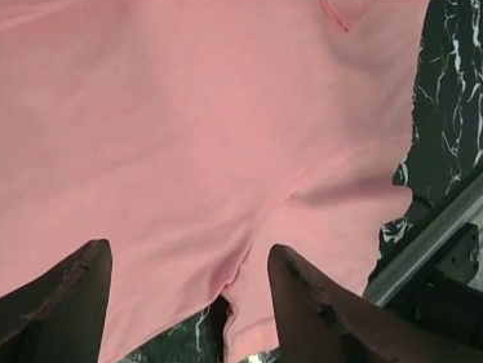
From the end effector fingertips to the pink t-shirt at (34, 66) it is 12.6cm.
